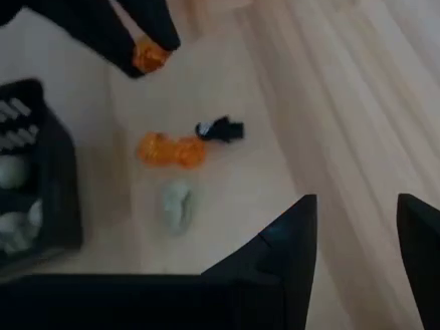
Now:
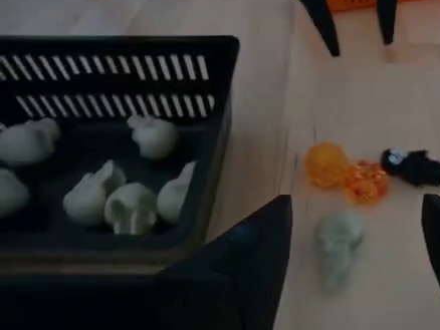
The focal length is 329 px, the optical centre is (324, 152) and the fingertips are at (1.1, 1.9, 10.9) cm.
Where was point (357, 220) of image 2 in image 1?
[184, 183]
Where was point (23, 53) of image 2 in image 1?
out of view
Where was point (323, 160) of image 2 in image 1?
[151, 149]
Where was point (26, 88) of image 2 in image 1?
out of view
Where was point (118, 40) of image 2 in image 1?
out of view
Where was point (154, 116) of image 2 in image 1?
out of view
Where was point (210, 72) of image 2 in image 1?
[30, 107]
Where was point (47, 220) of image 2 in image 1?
out of view
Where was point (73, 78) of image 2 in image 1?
out of view
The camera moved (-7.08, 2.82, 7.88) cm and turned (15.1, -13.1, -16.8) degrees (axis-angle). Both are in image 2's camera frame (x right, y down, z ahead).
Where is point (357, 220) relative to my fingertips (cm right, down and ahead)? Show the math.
Match in image 1: (184, 183)
Lens distortion: small
Without the rotation = (184, 183) rotated by (-15.1, 13.1, 16.8) degrees = (246, 237)
Shift in x = 246 - 357 = -111 px
Pixels from centre = 246 - 324 = -78 px
Depth = (focal length · move right - pixels from centre · move ahead) / shift = (329 · (-7.08) - (-78) · 7.88) / (-111) = (-2329.32 - (-614.64)) / (-111) = -1714.68 / (-111) = 15.4 cm
Right of the camera = (x - centre x) · depth / focal length = (357 - 324) · 15.4 / 329 = 1.5 cm
Down from the camera = (y - centre y) · depth / focal length = (220 - 152) · 15.4 / 329 = 3.2 cm
From the fingertips = (right, down, depth) - fingertips = (1.5, 3.2, 15.4) - (1.1, 1.9, 10.9) = (0.4, 1.3, 4.5) cm
Between the fingers? no
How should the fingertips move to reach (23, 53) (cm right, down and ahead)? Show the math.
Match in image 1: out of view, so can't triangulate
Depth ≈ 16.8 cm
Right of the camera ≈ -15.6 cm
Down from the camera ≈ -5.1 cm
From the fingertips = (right, down, depth) - fingertips = (-15.6, -5.1, 16.8) - (1.1, 1.9, 10.9) = (-16.7, -7.0, 5.9) cm
Between the fingers? no
